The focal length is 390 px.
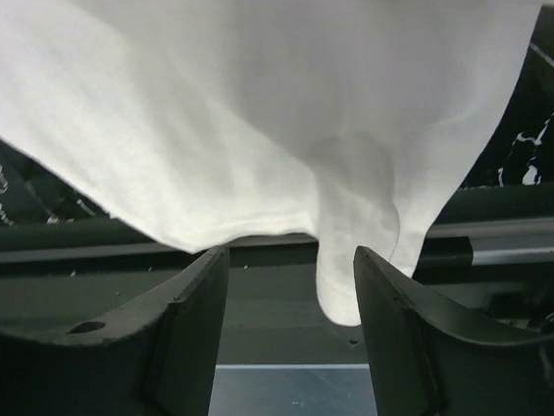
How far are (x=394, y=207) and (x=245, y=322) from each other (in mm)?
135

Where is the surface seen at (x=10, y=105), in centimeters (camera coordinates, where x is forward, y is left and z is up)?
(15.3, 10.4, 4.0)

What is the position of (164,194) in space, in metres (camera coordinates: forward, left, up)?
(0.179, 0.052, 0.006)

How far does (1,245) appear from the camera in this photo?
228 mm

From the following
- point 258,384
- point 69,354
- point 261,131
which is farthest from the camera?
point 258,384

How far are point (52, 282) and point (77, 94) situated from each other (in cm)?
14.6

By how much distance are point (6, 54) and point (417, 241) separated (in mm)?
181

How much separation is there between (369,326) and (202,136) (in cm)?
9.4

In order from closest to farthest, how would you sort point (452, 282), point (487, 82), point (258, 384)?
point (487, 82) → point (452, 282) → point (258, 384)

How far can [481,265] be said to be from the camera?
18.9cm

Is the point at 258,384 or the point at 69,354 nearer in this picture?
the point at 69,354

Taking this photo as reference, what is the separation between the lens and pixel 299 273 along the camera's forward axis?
210 mm

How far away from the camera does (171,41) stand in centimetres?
12.8

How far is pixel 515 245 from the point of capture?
0.601ft

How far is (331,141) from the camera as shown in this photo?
5.85 inches

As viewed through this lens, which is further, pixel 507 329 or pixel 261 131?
pixel 261 131

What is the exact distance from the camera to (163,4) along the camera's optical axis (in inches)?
4.72

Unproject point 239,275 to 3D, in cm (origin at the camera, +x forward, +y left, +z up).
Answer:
(21.6, 2.1, -3.8)

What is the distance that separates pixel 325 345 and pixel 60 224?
17.9cm

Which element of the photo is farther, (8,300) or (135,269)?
(8,300)

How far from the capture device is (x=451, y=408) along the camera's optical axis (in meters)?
0.06

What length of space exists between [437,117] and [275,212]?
3.20 inches

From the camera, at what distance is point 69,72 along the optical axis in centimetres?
14.0
